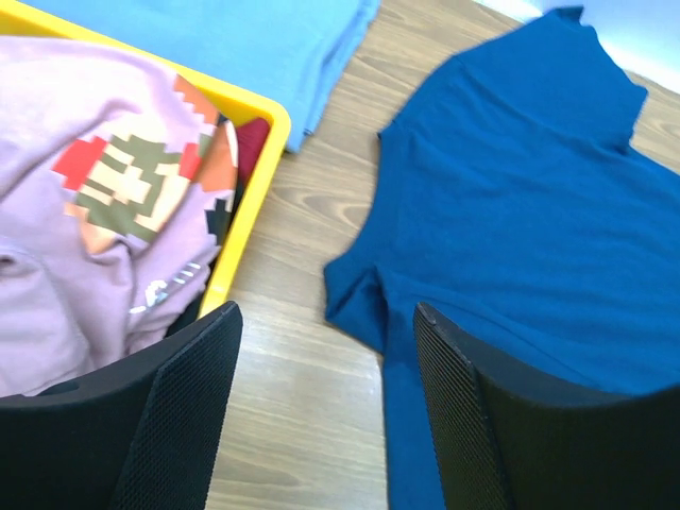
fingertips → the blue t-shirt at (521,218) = 311 mm
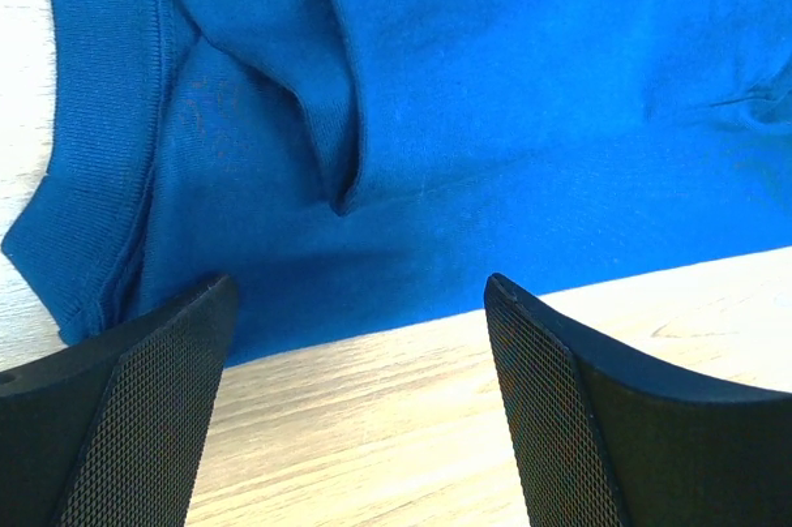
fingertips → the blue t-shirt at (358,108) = 52 mm
